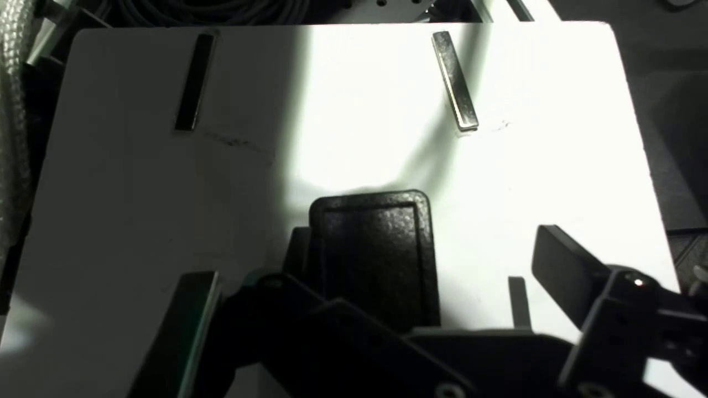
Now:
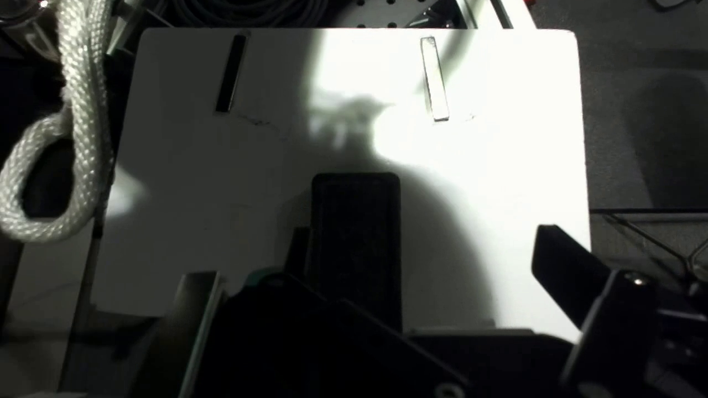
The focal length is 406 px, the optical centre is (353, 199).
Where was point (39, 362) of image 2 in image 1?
out of view
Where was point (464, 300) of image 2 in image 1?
hidden
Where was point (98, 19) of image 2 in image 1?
[15, 18]
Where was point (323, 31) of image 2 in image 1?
[310, 28]
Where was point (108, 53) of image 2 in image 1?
[29, 62]
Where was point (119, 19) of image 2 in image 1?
[46, 20]
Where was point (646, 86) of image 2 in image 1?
[673, 90]
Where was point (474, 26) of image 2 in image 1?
[490, 19]
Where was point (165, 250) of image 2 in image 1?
[104, 323]
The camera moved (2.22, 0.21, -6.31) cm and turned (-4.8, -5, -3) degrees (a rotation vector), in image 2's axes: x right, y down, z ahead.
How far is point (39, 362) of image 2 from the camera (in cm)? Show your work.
Match in image 1: out of view, so can't triangulate
Estimated depth ≈ 118.2 cm
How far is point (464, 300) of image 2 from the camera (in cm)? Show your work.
Match in image 1: hidden, so can't triangulate
Estimated depth ≈ 23.3 cm
